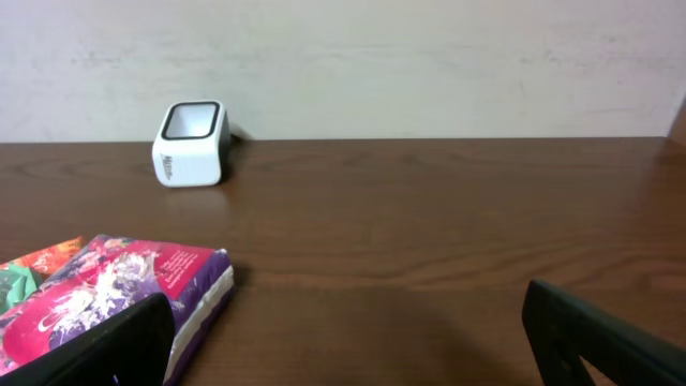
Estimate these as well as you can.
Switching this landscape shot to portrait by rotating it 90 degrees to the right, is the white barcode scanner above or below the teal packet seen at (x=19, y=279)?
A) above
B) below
B) below
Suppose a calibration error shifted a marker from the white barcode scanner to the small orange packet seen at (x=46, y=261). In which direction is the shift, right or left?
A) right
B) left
B) left
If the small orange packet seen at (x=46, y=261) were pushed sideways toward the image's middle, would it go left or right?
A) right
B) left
A) right
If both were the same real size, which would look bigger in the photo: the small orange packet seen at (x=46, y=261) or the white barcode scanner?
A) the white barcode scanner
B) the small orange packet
B) the small orange packet
